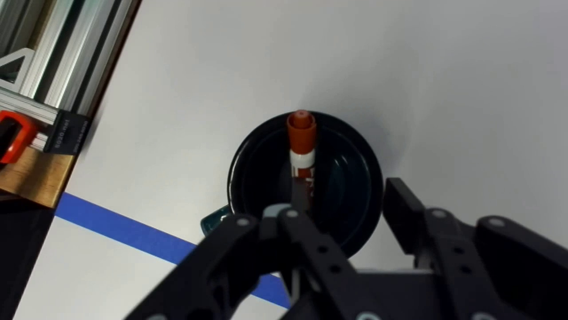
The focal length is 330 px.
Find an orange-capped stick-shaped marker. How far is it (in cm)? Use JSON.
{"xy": [300, 121], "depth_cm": 18.8}
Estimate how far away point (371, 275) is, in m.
0.095
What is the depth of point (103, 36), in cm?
29.2
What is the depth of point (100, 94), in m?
0.314
